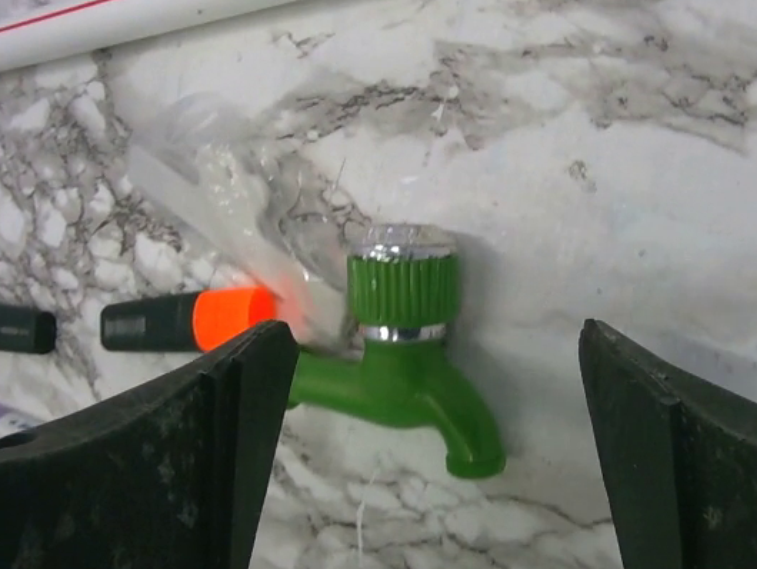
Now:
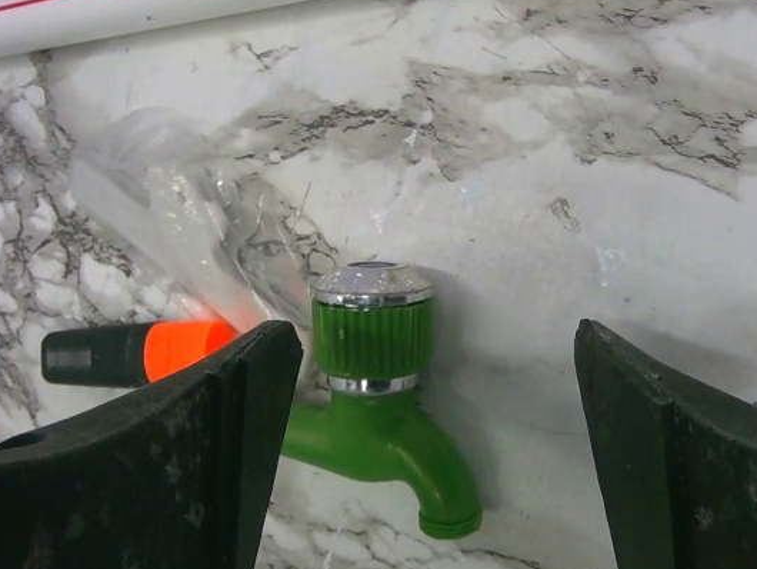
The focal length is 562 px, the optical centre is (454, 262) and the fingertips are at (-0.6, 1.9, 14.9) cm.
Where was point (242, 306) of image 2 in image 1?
[283, 273]
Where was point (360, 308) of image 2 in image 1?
[391, 259]
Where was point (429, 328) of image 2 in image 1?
[455, 281]
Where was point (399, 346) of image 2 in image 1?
[427, 296]
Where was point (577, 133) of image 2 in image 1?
[593, 100]
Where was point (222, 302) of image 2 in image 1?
[264, 270]
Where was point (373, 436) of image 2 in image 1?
[404, 384]
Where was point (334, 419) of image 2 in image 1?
[368, 369]
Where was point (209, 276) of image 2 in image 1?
[253, 246]
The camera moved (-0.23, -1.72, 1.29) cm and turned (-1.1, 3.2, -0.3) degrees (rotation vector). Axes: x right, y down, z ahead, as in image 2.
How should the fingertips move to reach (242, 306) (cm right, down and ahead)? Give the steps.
Match in image 1: (283, 273)
Lens distortion: small
Without the rotation = (283, 273) rotated by (1.1, -3.2, 0.3) degrees = (248, 261)
Parallax in y = 261 - 306 = -45 px
Pixels from centre = 261 - 262 = -1 px
Depth = (focal length · move down - pixels from centre · move ahead) / parallax = (562 · (-1.72) - (-1) · 1.29) / (-45) = (-966.64 - (-1.29)) / (-45) = -965.35 / (-45) = 21.5 cm
Right of the camera = (x - centre x) · depth / focal length = (242 - 454) · 21.5 / 562 = -8.1 cm
Down from the camera = (y - centre y) · depth / focal length = (306 - 262) · 21.5 / 562 = 1.7 cm
Offset = (right, down, depth) - fingertips = (-8.1, 1.7, 21.5) - (-0.6, 1.9, 14.9) = (-7.5, -0.2, 6.6) cm
Would closing now pinch that exact spot? no
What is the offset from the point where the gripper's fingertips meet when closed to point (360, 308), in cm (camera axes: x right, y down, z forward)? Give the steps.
Match in image 1: (391, 259)
Lens distortion: small
Without the rotation = (391, 259) rotated by (1.1, -3.2, 0.3) degrees = (359, 248)
Parallax in y = 248 - 308 = -60 px
Pixels from centre = 248 - 262 = -14 px
Depth = (focal length · move down - pixels from centre · move ahead) / parallax = (562 · (-1.72) - (-14) · 1.29) / (-60) = (-966.64 - (-18.06)) / (-60) = -948.58 / (-60) = 15.8 cm
Right of the camera = (x - centre x) · depth / focal length = (360 - 454) · 15.8 / 562 = -2.6 cm
Down from the camera = (y - centre y) · depth / focal length = (308 - 262) · 15.8 / 562 = 1.3 cm
Offset = (right, down, depth) - fingertips = (-2.6, 1.3, 15.8) - (-0.6, 1.9, 14.9) = (-2.0, -0.6, 0.9) cm
Would closing now pinch that exact spot? maybe
